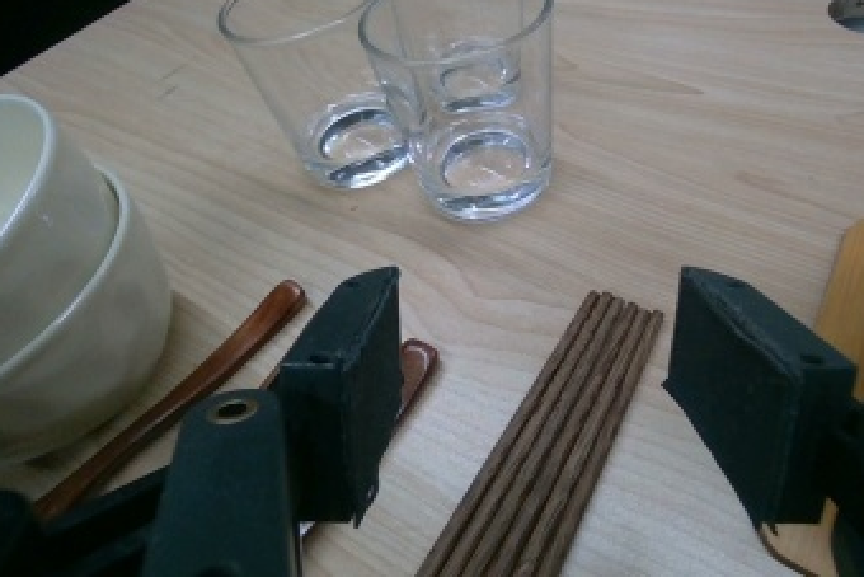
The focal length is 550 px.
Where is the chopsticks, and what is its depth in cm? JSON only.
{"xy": [562, 425], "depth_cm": 18.4}
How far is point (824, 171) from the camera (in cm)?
23.8
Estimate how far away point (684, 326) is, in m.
0.095
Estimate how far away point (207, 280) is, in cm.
25.5
